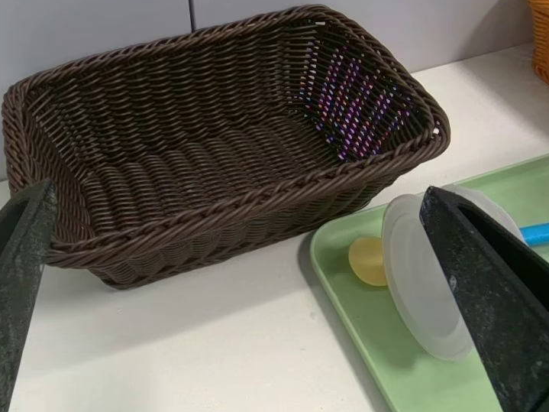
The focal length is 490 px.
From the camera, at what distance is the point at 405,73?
38.5cm

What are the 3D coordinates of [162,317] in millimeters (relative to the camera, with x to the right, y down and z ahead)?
(-85, 84, 361)

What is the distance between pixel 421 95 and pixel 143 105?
0.227m

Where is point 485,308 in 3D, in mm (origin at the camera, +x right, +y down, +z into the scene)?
(40, 20, 102)

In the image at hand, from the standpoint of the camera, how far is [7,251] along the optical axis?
0.282 ft

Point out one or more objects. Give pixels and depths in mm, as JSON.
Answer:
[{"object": "dark brown basket", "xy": [217, 142], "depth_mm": 471}, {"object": "white slotted cup", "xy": [420, 280], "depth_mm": 333}]

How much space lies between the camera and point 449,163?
0.473 meters

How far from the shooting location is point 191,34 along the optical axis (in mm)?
419

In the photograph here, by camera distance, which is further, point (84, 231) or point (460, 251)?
point (84, 231)

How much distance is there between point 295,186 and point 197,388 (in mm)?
151

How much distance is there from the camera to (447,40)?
55.4cm

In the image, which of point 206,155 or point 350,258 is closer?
point 350,258

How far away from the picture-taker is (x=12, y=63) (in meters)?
0.375

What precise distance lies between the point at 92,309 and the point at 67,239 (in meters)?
0.067

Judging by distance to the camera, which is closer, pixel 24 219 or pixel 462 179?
pixel 24 219

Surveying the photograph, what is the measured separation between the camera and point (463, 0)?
523 mm

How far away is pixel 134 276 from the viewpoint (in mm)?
356
